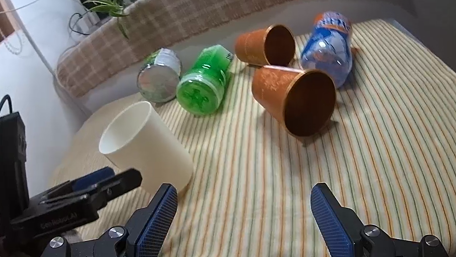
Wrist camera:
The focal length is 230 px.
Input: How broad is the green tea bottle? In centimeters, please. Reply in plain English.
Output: 6.1 cm
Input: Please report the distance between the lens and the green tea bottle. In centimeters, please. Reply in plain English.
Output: Roughly 29.8 cm.
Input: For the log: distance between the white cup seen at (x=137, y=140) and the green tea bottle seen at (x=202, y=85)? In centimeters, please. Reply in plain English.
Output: It comes to 13.3 cm.
